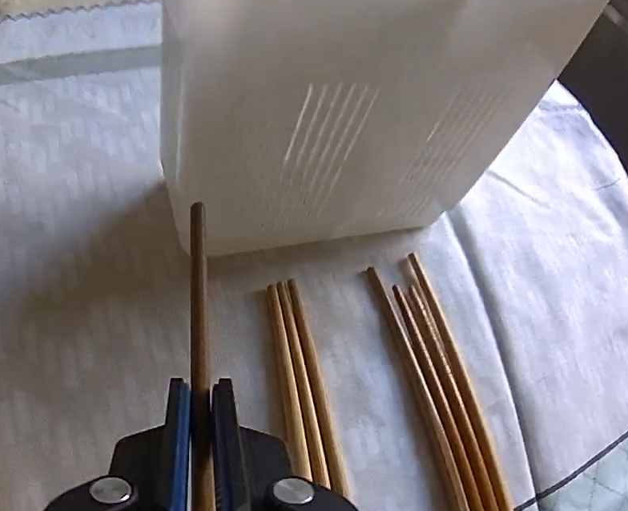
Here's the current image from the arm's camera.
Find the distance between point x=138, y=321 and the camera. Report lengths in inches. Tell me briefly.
7.1 inches.
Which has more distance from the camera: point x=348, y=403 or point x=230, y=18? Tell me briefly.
point x=348, y=403
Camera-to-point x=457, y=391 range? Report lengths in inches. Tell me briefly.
Estimated at 8.0 inches.
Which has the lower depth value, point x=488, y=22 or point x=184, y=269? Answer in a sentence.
That would be point x=488, y=22.
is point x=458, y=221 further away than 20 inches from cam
No
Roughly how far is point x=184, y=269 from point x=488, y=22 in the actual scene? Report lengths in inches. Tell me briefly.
Roughly 5.8 inches.
